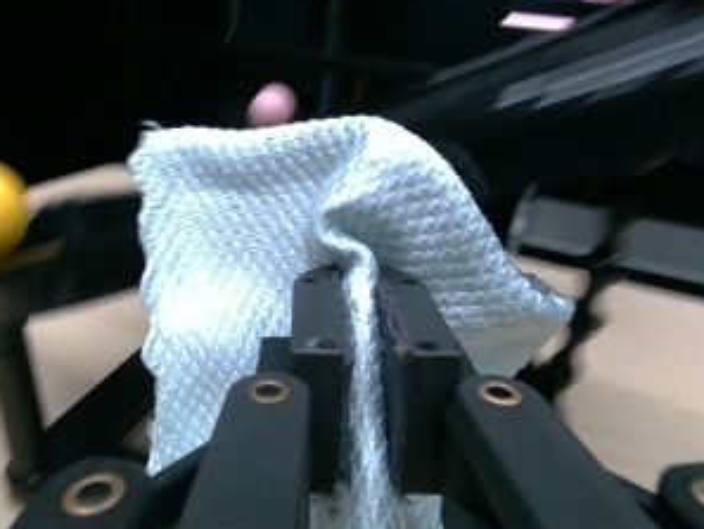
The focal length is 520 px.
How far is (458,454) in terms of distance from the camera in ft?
0.223

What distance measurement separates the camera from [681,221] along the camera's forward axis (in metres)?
1.647

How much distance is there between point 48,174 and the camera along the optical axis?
1203 millimetres

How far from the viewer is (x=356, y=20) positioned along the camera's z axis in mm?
1727

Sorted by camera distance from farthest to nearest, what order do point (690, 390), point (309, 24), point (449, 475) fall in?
point (309, 24), point (690, 390), point (449, 475)

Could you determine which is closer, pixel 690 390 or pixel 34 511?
pixel 34 511

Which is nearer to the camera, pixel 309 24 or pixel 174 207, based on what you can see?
pixel 174 207

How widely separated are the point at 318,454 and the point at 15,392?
0.160m

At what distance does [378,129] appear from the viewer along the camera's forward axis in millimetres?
105

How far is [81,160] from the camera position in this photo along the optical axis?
1276 mm

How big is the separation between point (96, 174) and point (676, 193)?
1.648 m

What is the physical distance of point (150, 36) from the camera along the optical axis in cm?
125.2

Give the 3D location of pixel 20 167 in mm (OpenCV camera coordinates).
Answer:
(-774, -228, 1131)

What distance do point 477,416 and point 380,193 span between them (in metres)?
0.048

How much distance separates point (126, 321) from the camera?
13.25 inches

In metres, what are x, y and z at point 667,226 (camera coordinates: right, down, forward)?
(0.918, -0.111, 1.600)

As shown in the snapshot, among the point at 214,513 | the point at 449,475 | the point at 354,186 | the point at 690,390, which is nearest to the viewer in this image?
the point at 214,513

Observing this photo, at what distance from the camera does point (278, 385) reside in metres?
0.069

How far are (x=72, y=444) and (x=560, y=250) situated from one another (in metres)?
1.692

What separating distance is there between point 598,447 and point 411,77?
974mm

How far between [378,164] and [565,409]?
0.271m

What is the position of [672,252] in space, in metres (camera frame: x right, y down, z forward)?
(0.945, -0.035, 1.621)

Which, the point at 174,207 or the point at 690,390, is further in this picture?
the point at 690,390
